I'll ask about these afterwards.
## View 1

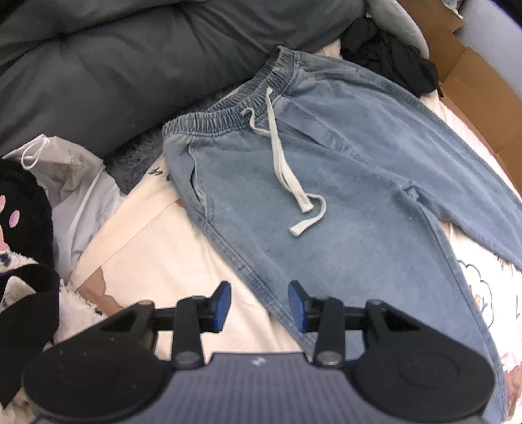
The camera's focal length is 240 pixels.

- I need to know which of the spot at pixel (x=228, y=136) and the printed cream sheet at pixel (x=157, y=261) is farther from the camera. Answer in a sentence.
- Between the spot at pixel (x=228, y=136) and the printed cream sheet at pixel (x=157, y=261), the more distant from the lens is the spot at pixel (x=228, y=136).
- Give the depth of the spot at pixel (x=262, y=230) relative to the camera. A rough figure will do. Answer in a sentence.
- Looking through the camera, the spot at pixel (x=262, y=230) is about 29 centimeters away.
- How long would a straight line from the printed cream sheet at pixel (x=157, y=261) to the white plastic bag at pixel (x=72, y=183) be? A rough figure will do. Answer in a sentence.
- Taking depth into account, the printed cream sheet at pixel (x=157, y=261) and the white plastic bag at pixel (x=72, y=183) are 19 centimeters apart.
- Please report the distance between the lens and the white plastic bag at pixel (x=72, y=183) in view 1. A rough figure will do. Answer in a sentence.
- The camera sees the white plastic bag at pixel (x=72, y=183) in view 1 at a depth of 27 centimeters.
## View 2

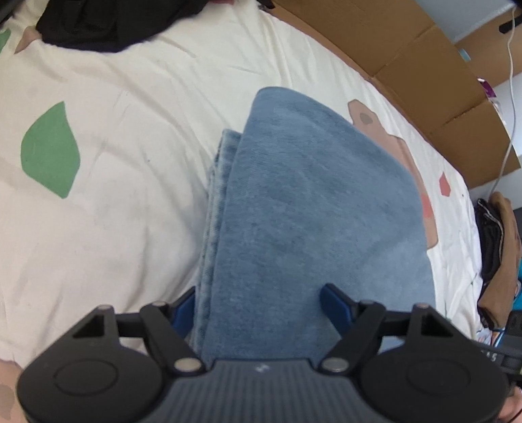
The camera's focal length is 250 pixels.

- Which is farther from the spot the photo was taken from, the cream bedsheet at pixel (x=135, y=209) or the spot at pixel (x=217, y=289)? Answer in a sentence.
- Of the cream bedsheet at pixel (x=135, y=209) and the spot at pixel (x=217, y=289), the more distant from the viewpoint is the cream bedsheet at pixel (x=135, y=209).
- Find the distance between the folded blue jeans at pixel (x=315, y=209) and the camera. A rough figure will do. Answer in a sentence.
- In camera coordinates, the folded blue jeans at pixel (x=315, y=209) has a depth of 15 centimeters.
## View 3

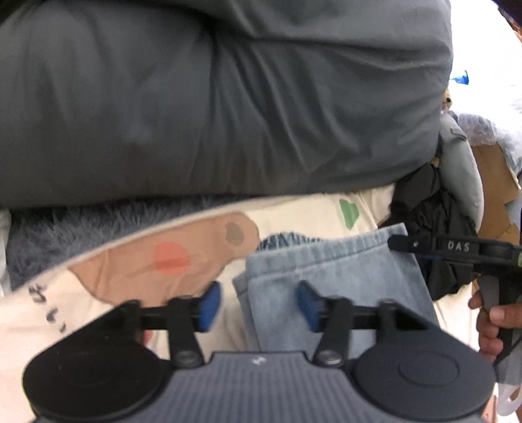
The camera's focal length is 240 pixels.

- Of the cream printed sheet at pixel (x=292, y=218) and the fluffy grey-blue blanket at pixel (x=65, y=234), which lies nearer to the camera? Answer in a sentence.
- Between the cream printed sheet at pixel (x=292, y=218) and the fluffy grey-blue blanket at pixel (x=65, y=234), the one that comes first in depth is the fluffy grey-blue blanket.
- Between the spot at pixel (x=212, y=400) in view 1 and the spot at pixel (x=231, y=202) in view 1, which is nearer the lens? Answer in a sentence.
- Of the spot at pixel (x=231, y=202) in view 1 and the spot at pixel (x=212, y=400) in view 1, the lower depth value goes to the spot at pixel (x=212, y=400) in view 1.
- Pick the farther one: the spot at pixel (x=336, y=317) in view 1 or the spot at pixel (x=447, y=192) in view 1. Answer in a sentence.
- Measured from the camera, the farther of the spot at pixel (x=336, y=317) in view 1 and the spot at pixel (x=447, y=192) in view 1 is the spot at pixel (x=447, y=192) in view 1.
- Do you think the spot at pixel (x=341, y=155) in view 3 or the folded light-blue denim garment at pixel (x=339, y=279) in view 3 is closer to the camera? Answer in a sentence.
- Depth-wise, of the spot at pixel (x=341, y=155) in view 3 and the folded light-blue denim garment at pixel (x=339, y=279) in view 3, the nearer is the folded light-blue denim garment at pixel (x=339, y=279) in view 3.
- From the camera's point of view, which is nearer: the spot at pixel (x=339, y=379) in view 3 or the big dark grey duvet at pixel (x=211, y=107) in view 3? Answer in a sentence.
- Of the spot at pixel (x=339, y=379) in view 3 and the big dark grey duvet at pixel (x=211, y=107) in view 3, the one in front from the camera's view is the spot at pixel (x=339, y=379) in view 3.
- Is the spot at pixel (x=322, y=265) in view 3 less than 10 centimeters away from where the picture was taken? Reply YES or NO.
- NO
